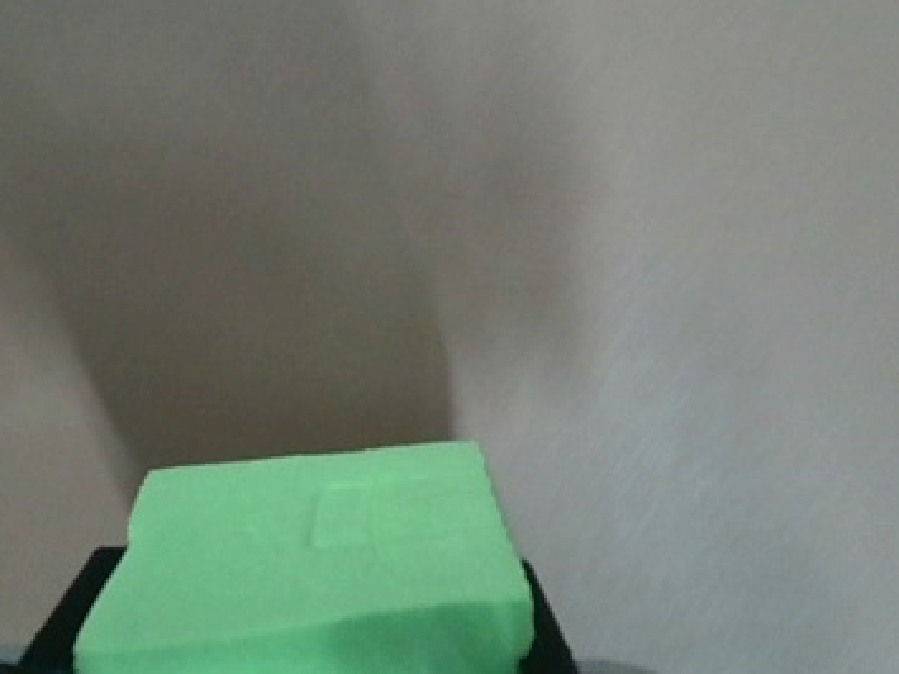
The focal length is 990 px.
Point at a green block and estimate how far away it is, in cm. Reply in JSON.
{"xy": [302, 644], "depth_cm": 12.1}
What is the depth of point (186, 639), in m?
0.120
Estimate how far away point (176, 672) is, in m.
0.120
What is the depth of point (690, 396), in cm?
19.1
